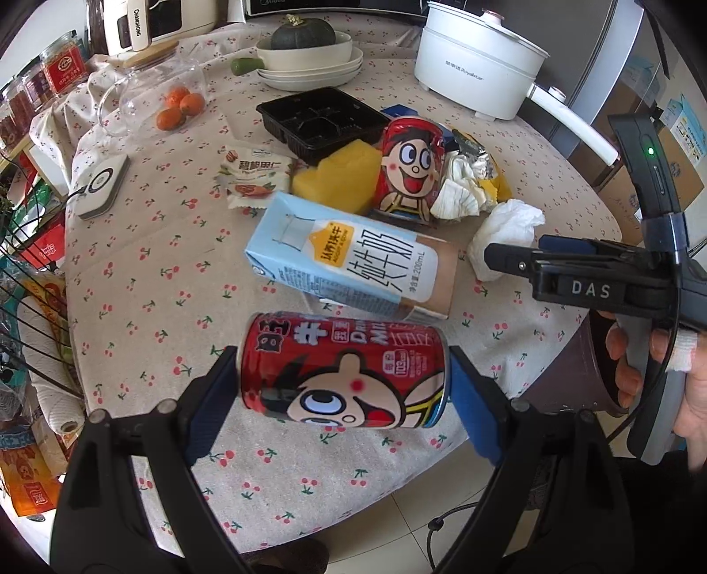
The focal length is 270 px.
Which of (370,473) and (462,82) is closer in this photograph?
(370,473)

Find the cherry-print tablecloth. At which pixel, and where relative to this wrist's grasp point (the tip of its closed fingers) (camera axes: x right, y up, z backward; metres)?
[146,283], offset (-0.164, 0.030, -0.055)

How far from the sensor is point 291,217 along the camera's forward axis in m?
0.154

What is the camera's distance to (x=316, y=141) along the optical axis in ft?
0.887

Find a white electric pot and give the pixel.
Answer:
(482,58)

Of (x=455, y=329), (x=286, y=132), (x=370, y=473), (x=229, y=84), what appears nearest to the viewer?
(x=370, y=473)

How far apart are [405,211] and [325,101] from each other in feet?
0.715

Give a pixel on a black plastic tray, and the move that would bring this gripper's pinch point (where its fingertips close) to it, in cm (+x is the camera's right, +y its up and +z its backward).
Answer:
(323, 119), offset (-2.0, 20.8, -13.1)

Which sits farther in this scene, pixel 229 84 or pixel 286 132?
pixel 229 84

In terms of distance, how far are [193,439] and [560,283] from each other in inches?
6.49

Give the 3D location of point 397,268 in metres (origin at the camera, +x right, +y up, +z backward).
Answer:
(0.030, 0.005, -0.144)

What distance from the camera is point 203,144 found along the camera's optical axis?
0.266 metres

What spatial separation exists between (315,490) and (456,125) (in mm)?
444

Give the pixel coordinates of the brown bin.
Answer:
[592,367]

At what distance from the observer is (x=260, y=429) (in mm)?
150

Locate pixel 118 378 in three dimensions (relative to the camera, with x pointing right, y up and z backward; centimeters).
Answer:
(-17.3, -7.8, -14.7)

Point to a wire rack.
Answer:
(27, 309)

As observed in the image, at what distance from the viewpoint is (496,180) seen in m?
0.189

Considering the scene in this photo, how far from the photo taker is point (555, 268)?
102mm

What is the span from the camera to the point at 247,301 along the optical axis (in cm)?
18.9

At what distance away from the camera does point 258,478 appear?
0.133 m

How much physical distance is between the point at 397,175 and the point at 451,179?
0.191ft

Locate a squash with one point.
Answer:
[303,35]
